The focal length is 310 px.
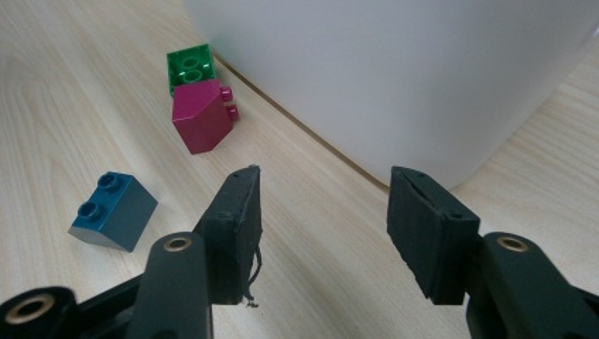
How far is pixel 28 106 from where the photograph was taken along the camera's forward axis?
23.9 centimetres

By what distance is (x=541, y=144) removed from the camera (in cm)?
18.3

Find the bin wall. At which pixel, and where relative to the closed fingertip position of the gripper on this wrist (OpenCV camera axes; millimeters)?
(389, 64), offset (23, -44, -3)

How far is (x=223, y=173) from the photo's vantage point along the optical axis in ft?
0.621

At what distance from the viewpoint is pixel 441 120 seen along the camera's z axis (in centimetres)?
11.3

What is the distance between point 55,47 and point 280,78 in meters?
0.251

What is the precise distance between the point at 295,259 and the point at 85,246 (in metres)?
0.117

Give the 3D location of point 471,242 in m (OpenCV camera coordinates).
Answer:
(0.039, 0.017, 0.069)

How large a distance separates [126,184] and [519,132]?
229mm

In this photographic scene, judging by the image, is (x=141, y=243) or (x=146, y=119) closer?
(x=141, y=243)

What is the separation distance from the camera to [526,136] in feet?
0.613

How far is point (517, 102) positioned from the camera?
0.342ft

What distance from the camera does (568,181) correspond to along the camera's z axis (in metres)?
0.168

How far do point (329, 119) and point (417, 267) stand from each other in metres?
0.098

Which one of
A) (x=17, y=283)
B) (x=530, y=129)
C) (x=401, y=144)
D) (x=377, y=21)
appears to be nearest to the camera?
(x=377, y=21)

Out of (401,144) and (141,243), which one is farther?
(141,243)

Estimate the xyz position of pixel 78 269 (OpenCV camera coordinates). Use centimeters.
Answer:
(-11.7, 5.3, 16.1)

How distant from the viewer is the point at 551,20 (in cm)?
7.6
